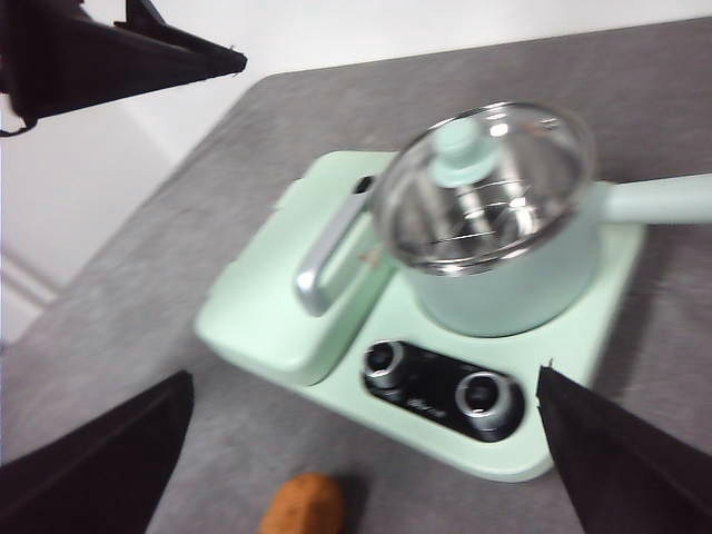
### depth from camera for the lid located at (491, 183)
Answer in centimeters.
About 34.6cm

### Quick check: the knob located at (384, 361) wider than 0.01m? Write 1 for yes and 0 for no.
1

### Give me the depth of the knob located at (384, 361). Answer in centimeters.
About 38.2cm

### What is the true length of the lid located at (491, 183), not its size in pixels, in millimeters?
About 157mm

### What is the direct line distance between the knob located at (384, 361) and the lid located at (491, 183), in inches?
About 6.0in

